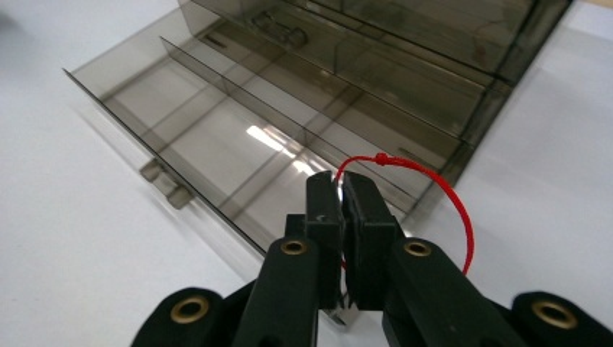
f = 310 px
<question>What distance is the smoky box @ (289, 136) from the camera at? I need it in inches. No need to be exact.</question>
<answer>8 inches</answer>
<question>Which one's further back, the spot at (104, 62) or the spot at (234, 206)?</question>
<answer>the spot at (104, 62)</answer>
<question>Tell which is farther away: the spot at (542, 81) or the spot at (28, 22).</question>
<answer>the spot at (28, 22)</answer>
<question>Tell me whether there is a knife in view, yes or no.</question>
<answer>No, there isn't.</answer>
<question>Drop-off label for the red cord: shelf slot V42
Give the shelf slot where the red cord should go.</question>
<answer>The red cord should go in shelf slot V42.</answer>
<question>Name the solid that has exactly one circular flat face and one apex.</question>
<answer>A cone</answer>
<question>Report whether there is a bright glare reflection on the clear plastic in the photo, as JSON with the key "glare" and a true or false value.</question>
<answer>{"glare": true}</answer>
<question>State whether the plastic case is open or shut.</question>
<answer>Open</answer>
